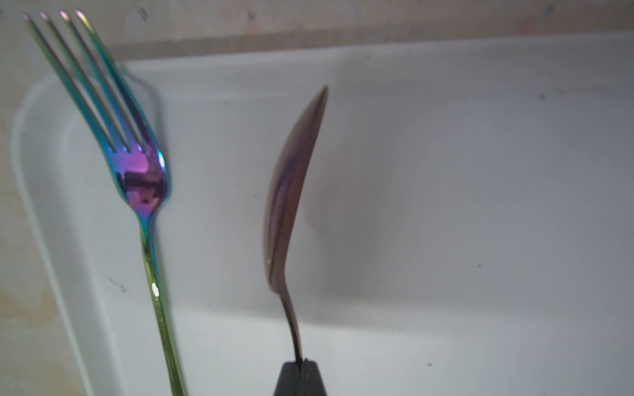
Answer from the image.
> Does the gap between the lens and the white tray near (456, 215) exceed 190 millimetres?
no
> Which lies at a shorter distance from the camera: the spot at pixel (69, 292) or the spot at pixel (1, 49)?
the spot at pixel (1, 49)
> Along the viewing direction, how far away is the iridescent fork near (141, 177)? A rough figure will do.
approx. 94 millimetres
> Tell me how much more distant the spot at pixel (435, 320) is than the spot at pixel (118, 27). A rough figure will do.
approx. 22 millimetres
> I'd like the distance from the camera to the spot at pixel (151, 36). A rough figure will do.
approx. 86 millimetres
